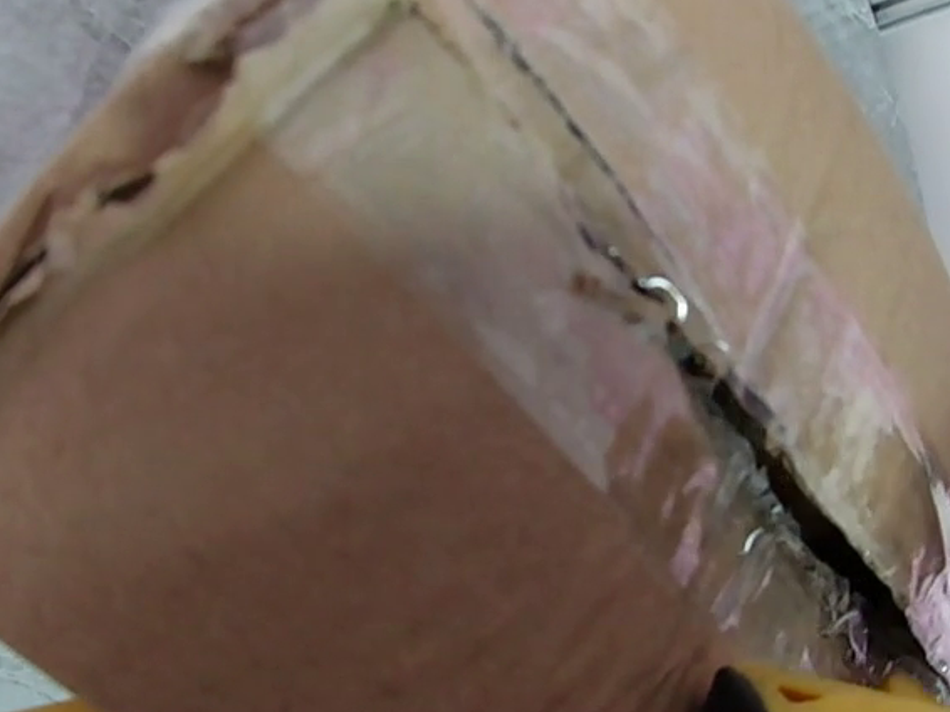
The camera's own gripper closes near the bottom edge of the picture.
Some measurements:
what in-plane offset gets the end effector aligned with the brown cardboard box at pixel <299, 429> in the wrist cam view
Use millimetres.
left 18 millimeters, up 50 millimeters
